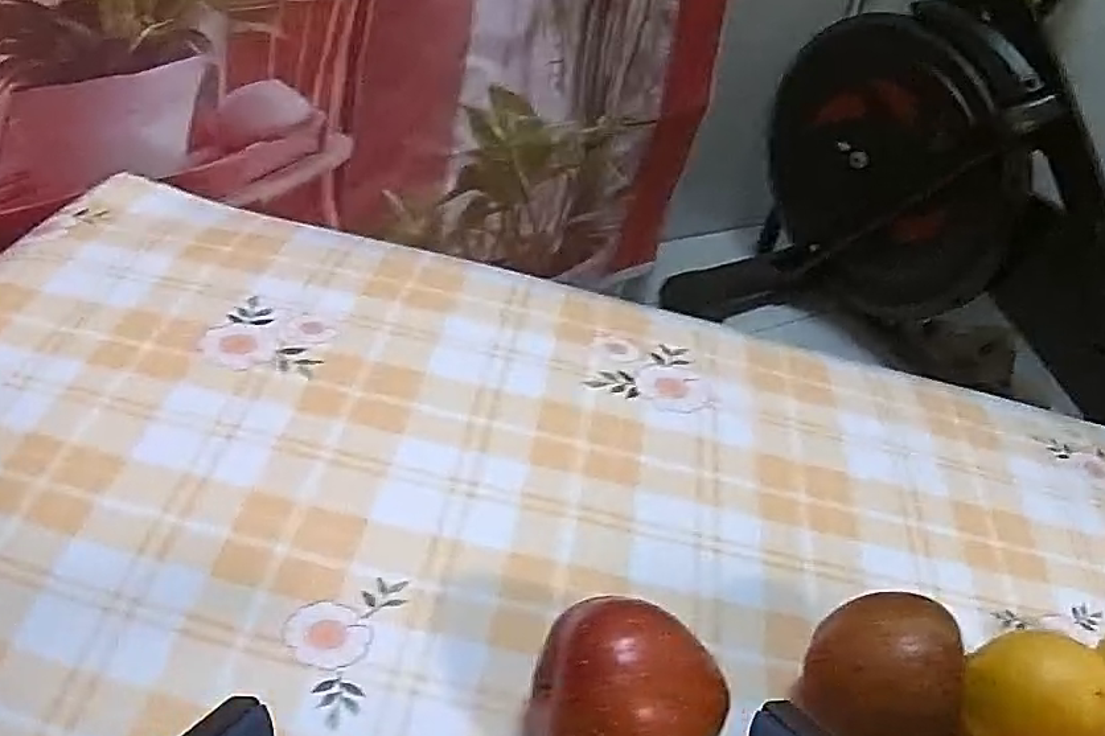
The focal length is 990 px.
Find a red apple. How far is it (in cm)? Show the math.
Position in the image: (627, 693)
Edges: (531, 682), (729, 708)
Apparent span = √((729 - 531)² + (708 - 682)²) = 200 px
Real span ≈ 6.1 cm
Distance = focal length · real span / apparent span = 990 · 6.1 / 200 = 30.2 cm
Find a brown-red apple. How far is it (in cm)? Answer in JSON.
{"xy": [882, 673], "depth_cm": 30.5}
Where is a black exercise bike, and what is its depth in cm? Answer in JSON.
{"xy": [1060, 168], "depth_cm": 114.2}
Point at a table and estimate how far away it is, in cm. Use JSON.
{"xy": [399, 432], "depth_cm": 43.2}
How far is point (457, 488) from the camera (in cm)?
41.2
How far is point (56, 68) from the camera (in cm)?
52.5
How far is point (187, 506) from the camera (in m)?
0.38
